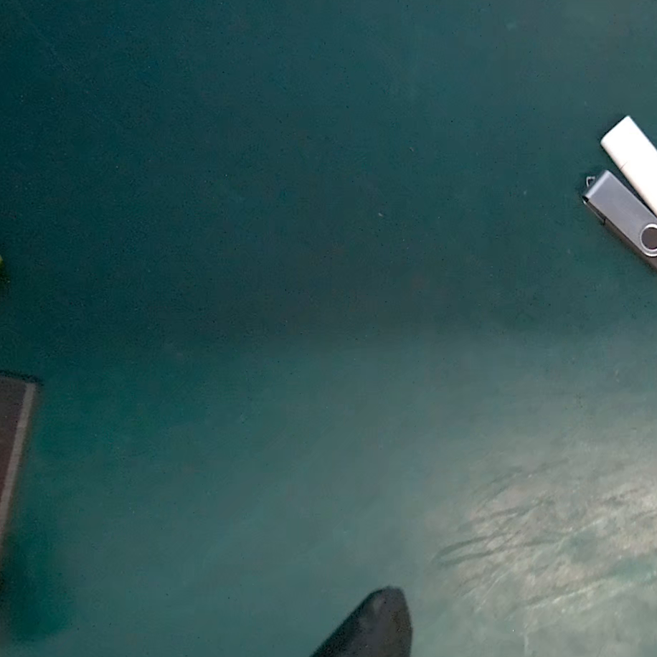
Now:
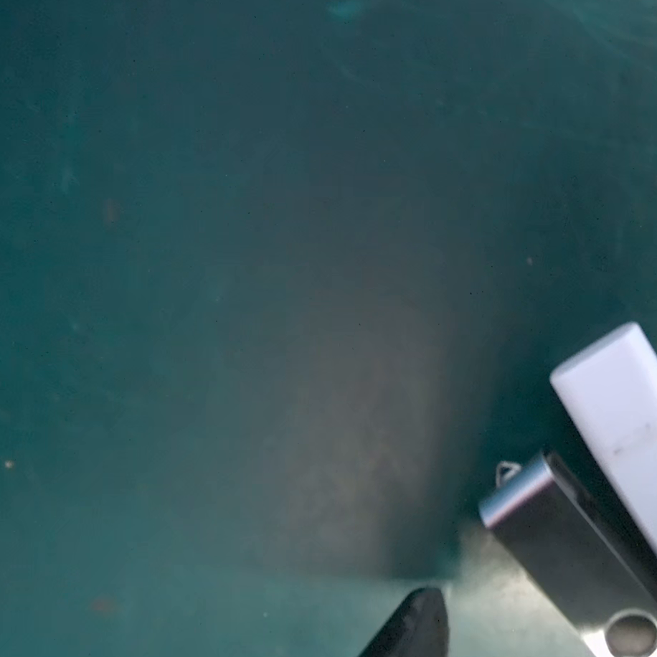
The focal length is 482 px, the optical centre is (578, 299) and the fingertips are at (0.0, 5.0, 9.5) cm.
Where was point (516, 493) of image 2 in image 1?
[597, 184]
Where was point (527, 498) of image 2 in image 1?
[601, 185]
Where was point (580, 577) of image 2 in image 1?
[627, 214]
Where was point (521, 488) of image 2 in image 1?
[598, 182]
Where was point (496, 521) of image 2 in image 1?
[591, 195]
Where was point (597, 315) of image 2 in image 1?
[613, 116]
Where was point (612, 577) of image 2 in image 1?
[640, 213]
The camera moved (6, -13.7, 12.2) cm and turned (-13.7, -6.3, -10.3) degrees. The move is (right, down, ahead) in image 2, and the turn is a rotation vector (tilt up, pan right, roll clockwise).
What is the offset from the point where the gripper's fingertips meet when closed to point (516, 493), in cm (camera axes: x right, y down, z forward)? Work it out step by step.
Same point in image 1: (597, 184)
Lens distortion: small
Without the rotation = (597, 184) rotated by (13.7, 6.3, 10.3) degrees = (688, 61)
Shift in y = 61 − 493 = -432 px
Pixels from centre = 61 − 299 = -238 px
Depth = (focal length × move down − pixels from centre × move ahead) / shift = (482 × (-13.7) − (-238) × 12.2) / (-432) = (-6603.4 − (-2903.6)) / (-432) = -3699.8 / (-432) = 8.6 cm
Right of the camera ≈ -1.1 cm
Down from the camera ≈ 3.2 cm
Offset = (right, down, depth) − fingertips = (-1.1, 3.2, 8.6) − (0.0, 5.0, 9.5) = (-1.1, -1.8, -0.9) cm
Would closing now pinch that exact spot? no
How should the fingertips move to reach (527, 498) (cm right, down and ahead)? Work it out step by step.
Same point in image 1: (601, 185)
Lens distortion: small
Without the rotation = (601, 185) rotated by (13.7, 6.3, 10.3) degrees = (693, 63)
Shift in y = 63 − 498 = -435 px
Pixels from centre = 63 − 299 = -236 px
Depth = (focal length × move down − pixels from centre × move ahead) / shift = (482 × (-13.7) − (-236) × 12.2) / (-435) = (-6603.4 − (-2879.2)) / (-435) = -3724.2 / (-435) = 8.6 cm
Right of the camera ≈ -0.9 cm
Down from the camera ≈ 3.3 cm
Offset = (right, down, depth) − fingertips = (-0.9, 3.3, 8.6) − (0.0, 5.0, 9.5) = (-0.9, -1.7, -0.9) cm
Would closing now pinch that exact spot? no
